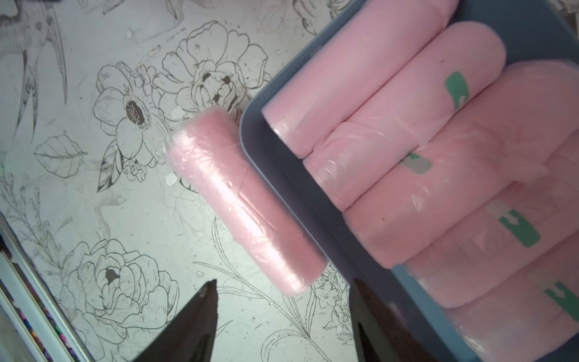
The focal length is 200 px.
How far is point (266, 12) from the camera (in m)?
0.170
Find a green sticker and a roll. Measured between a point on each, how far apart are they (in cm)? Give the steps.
Green sticker: at (455, 83), depth ≈ 11.8 cm
Roll: at (206, 156), depth ≈ 13.5 cm
Gap across the image ≈ 15.7 cm
Depth gap = 13.5 − 11.8 = 1.7 cm
Distance = √(gap across the image² + depth gap²) = √(15.7² + 1.7²) = 15.8 cm
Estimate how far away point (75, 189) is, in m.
0.202
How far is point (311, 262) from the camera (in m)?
0.137
